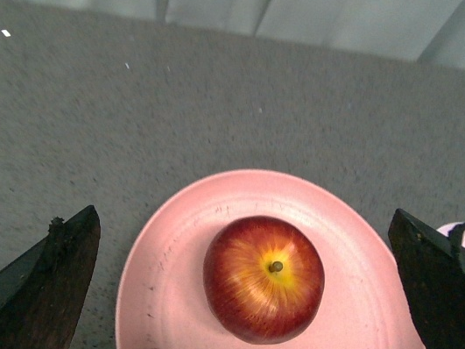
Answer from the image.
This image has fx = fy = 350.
Tell me the horizontal and vertical moves to align the end effector with the apple.
right 2.2 cm; down 9.8 cm
Tell me the horizontal and vertical moves to align the end effector with the salmon-pink plate at (x=166, y=322).
left 4.0 cm; down 15.6 cm
How far in the gripper's pointing direction does the salmon-pink plate at (x=166, y=322) lie beyond the fingertips?
approx. 7.5 cm
